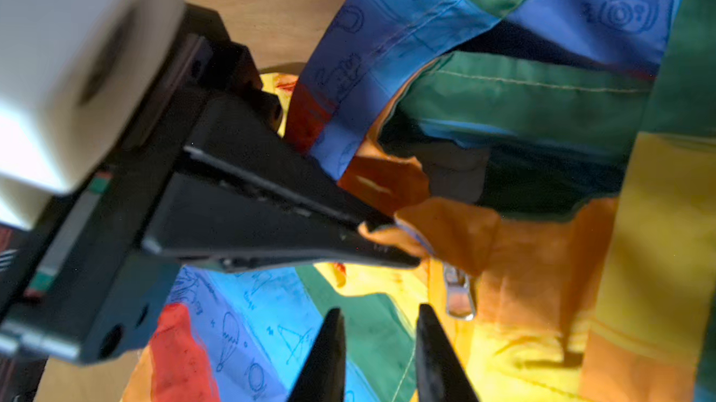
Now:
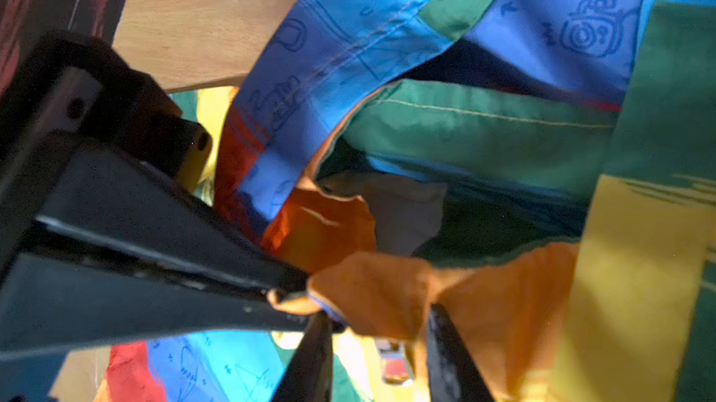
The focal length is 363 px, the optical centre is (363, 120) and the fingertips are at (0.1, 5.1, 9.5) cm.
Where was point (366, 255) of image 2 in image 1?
[441, 200]
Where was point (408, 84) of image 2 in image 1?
[459, 56]
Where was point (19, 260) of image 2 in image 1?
[173, 179]
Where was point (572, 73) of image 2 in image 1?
[610, 47]
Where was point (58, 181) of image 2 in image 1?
[198, 120]
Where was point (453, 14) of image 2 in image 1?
out of view
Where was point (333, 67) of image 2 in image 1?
[390, 44]
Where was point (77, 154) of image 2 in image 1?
[211, 100]
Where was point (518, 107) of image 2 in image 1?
[560, 75]
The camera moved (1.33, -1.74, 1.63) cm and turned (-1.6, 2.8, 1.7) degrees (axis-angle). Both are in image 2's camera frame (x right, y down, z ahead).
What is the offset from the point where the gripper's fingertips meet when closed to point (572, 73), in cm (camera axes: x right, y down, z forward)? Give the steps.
In image 1: (610, 47)
Lens distortion: small
Corrected for the turn = (610, 47) rotated by (1.6, -2.8, -1.7) degrees = (584, 32)
Parallax in y = 32 - 73 = -41 px
Pixels from centre = 32 - 120 = -88 px
Depth = (focal length × move down - pixels from centre × move ahead) / parallax = (363 × (-1.74) - (-88) × 1.63) / (-41) = (-631.62 - (-143.44)) / (-41) = -488.18 / (-41) = 11.9 cm
Right of the camera = (x - centre x) × depth / focal length = (572 - 363) × 11.9 / 363 = 6.9 cm
Down from the camera = (y - centre y) × depth / focal length = (73 - 120) × 11.9 / 363 = -1.5 cm
Offset = (right, down, depth) - fingertips = (6.9, -1.5, 11.9) - (0.1, 5.1, 9.5) = (6.8, -6.6, 2.4) cm
Would the fingertips close on that exact spot? no
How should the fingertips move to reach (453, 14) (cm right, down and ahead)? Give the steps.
In image 1: out of view, so can't triangulate
Depth by eye ≈ 14.0 cm
Right of the camera ≈ 3.5 cm
Down from the camera ≈ -3.8 cm
Offset = (right, down, depth) - fingertips = (3.5, -3.8, 14.0) - (0.1, 5.1, 9.5) = (3.4, -8.9, 4.5) cm
Would the fingertips close on that exact spot? no
